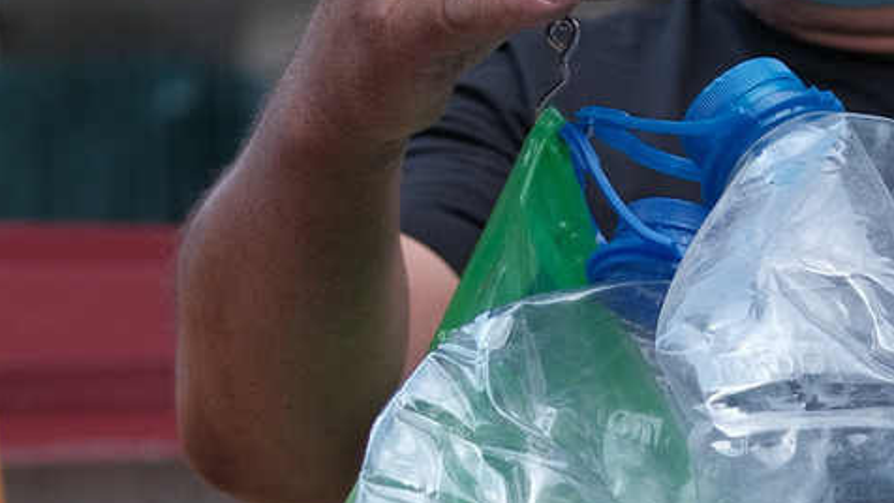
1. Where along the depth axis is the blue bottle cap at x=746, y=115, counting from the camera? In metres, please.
0.940 metres, roughly.
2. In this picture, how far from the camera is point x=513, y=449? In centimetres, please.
93.5 centimetres, roughly.
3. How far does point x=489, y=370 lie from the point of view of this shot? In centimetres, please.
About 94.0 centimetres.
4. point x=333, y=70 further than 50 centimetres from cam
Yep
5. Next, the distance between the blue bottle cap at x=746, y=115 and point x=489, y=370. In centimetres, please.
roughly 10.7 centimetres
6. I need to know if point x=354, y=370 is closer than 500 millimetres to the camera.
Nope
